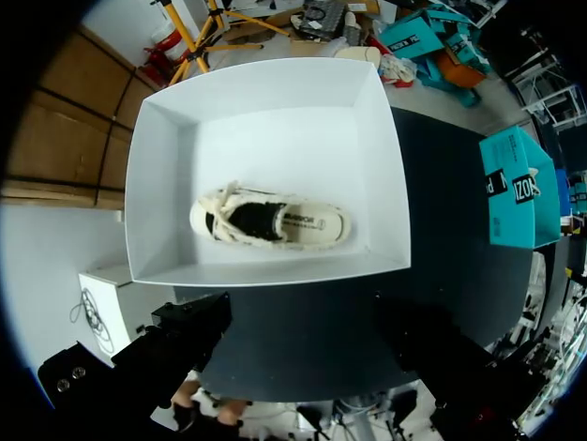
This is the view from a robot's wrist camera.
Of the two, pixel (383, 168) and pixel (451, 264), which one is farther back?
Pixel (451, 264)
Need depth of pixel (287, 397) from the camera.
33.4 centimeters
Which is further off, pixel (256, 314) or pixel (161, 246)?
Pixel (256, 314)
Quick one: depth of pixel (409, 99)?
110.9 centimeters
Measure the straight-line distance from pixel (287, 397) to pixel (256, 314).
25.1 centimeters
